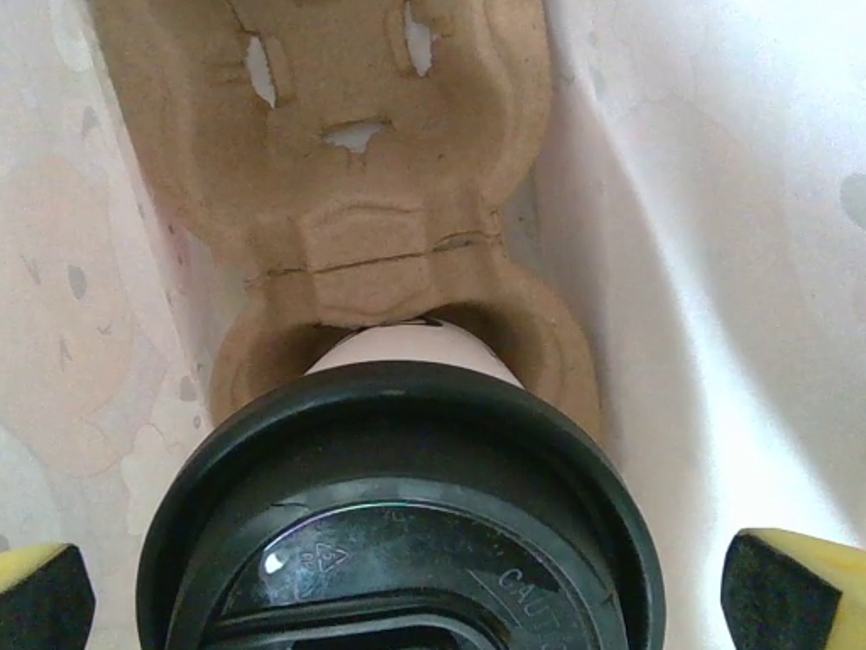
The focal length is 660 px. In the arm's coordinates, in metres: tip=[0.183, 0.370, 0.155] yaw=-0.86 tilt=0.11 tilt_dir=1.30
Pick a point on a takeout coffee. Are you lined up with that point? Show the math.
Takeout coffee: at (398, 552)
Where the gripper would land: (406, 567)
Error right in the image ≈ -0.001 m
Error up in the image ≈ 0.005 m
Image right, in the arm's axes = (cos(yaw), sin(yaw)) = (cos(-0.86), sin(-0.86)) = (0.652, -0.758)
Image up, in the arm's axes = (-sin(yaw), cos(yaw)) = (0.758, 0.652)
Move = error right × image right + error up × image up = -0.001 × (0.652, -0.758) + 0.005 × (0.758, 0.652) = (0.003, 0.004) m
New position = tip + move = (0.183, 0.370) + (0.003, 0.004) = (0.186, 0.374) m
Length of the move = √(0.003² + 0.004²) = 0.005 m
Lined up (within 0.02 m)? 0.005 < 0.02, so yes
